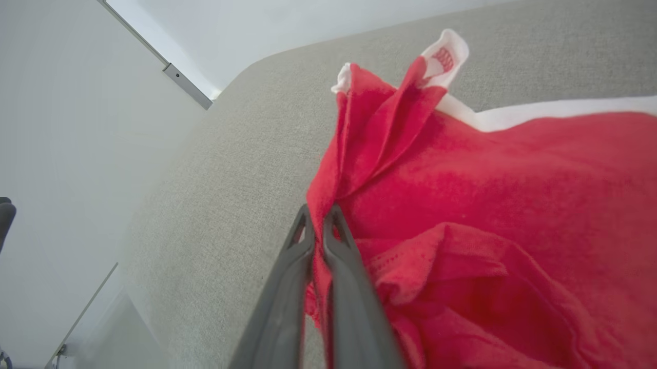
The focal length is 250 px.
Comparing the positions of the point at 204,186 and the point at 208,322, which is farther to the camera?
the point at 204,186

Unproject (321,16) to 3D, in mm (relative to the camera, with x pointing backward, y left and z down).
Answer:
(-531, 16, -403)

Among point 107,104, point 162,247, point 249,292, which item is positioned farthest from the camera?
point 107,104

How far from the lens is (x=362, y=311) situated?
61 mm

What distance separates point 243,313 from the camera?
0.689ft

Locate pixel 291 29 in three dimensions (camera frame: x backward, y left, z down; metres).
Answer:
(-0.597, 0.089, -0.420)

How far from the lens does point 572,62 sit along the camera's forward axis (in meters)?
0.159

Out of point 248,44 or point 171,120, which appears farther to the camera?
point 171,120

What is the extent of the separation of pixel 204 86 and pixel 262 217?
1.087m

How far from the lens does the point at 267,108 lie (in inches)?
15.04

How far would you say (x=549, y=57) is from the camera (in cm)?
17.0

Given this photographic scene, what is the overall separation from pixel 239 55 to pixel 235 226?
0.722 metres

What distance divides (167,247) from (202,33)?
29.74 inches

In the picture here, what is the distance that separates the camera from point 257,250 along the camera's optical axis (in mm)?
232

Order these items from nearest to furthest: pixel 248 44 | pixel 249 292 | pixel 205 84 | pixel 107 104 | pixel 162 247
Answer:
1. pixel 249 292
2. pixel 162 247
3. pixel 248 44
4. pixel 107 104
5. pixel 205 84

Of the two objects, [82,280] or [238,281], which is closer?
[238,281]

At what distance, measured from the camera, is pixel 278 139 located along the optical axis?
306mm

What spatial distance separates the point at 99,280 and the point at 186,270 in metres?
0.821

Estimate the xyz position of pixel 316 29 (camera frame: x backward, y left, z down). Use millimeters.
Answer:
(-564, 28, -396)

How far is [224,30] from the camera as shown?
716mm

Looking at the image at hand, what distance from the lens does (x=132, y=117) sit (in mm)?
923

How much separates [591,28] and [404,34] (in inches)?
7.34

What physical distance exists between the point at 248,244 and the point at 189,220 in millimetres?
152
